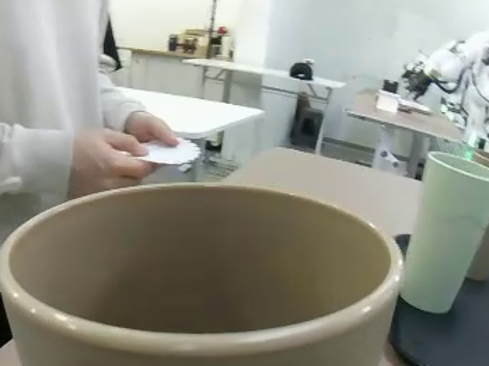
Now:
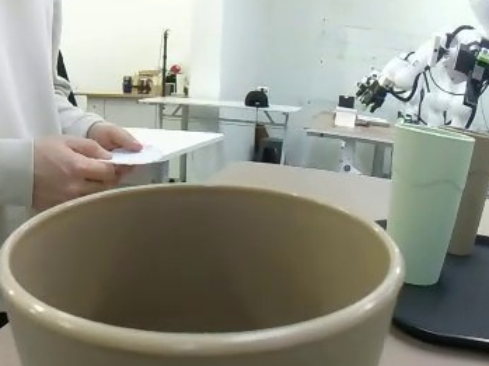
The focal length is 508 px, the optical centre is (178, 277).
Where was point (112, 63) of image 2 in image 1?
[159, 19]
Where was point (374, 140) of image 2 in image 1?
[414, 130]
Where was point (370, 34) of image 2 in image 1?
[421, 17]
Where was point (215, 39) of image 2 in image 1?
[264, 7]
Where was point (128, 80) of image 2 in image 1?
[174, 38]
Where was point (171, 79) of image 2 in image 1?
[217, 41]
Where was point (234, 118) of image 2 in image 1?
[277, 87]
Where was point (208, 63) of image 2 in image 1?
[254, 30]
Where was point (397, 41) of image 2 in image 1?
[447, 26]
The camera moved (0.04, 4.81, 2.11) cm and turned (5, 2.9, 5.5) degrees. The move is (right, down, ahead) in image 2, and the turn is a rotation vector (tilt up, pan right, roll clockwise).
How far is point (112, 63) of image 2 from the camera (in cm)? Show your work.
Same point in image 1: (159, 19)
Lens distortion: too large to triangulate
Depth by eye ≈ 539.9 cm
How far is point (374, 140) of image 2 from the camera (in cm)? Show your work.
Same point in image 1: (414, 130)
Lens distortion: too large to triangulate
Depth by eye ≈ 202.6 cm
